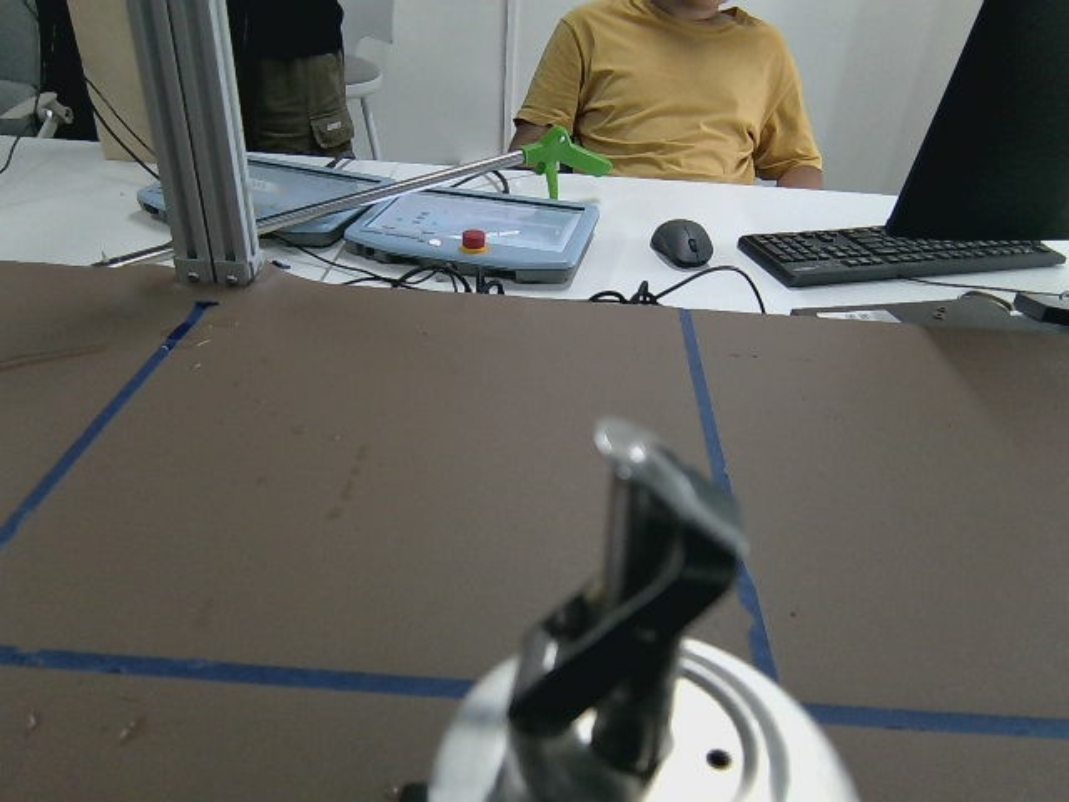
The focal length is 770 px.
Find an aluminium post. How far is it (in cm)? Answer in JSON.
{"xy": [201, 152], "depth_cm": 59.0}
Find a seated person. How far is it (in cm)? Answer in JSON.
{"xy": [677, 84], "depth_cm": 143.7}
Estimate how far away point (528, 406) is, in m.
0.54
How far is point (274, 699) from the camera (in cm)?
33.8
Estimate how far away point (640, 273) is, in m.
0.98
